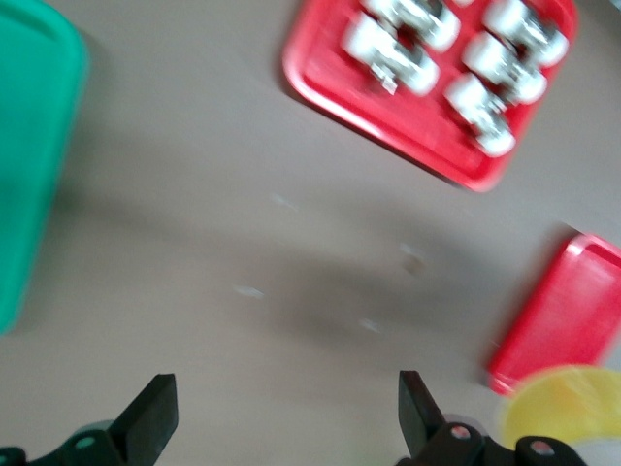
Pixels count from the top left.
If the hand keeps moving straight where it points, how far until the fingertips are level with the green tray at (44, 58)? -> around 0.198 m
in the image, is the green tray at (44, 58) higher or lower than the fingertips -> higher
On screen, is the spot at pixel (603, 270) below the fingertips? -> no
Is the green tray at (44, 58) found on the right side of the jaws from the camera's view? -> no
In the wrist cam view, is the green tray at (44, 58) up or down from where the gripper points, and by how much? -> 0.210 m up
